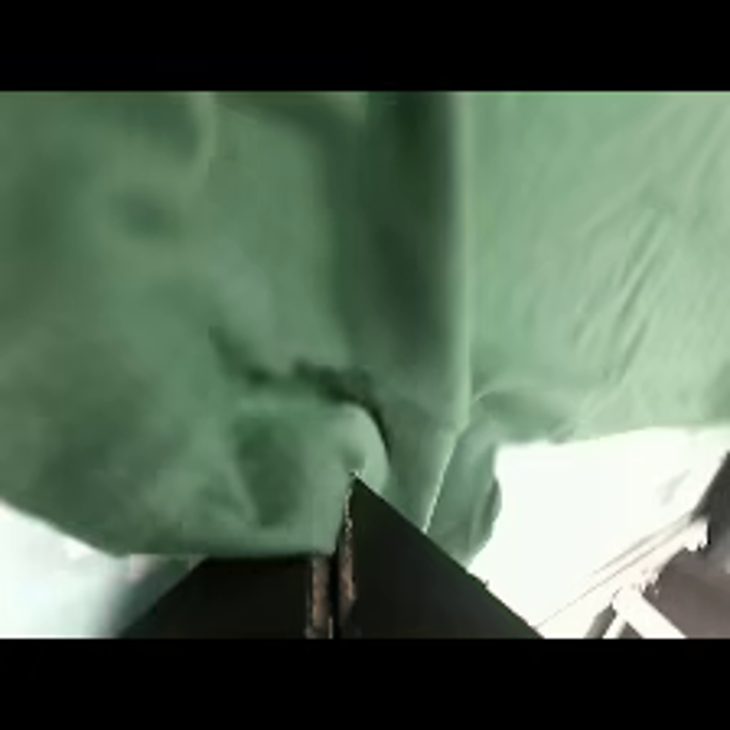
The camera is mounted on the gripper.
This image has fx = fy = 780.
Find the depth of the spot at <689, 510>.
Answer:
Its depth is about 0.634 m.
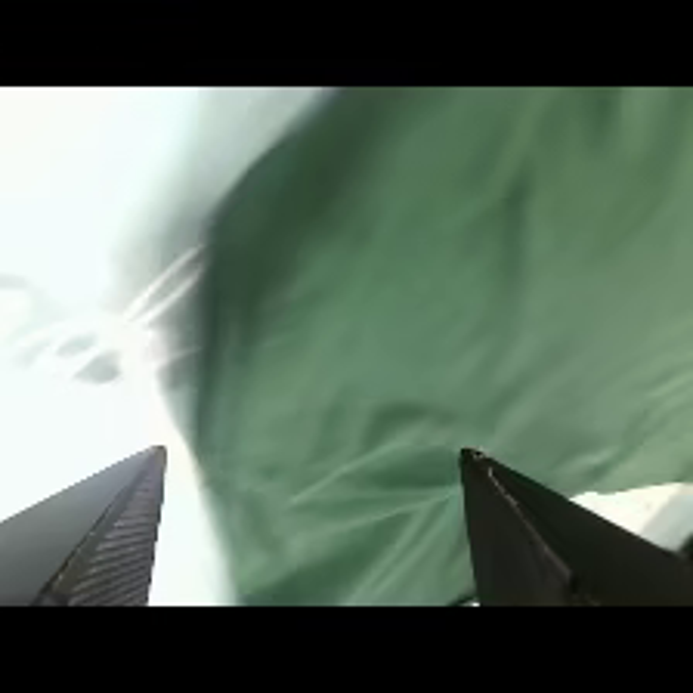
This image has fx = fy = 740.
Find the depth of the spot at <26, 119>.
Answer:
Its depth is about 0.136 m.
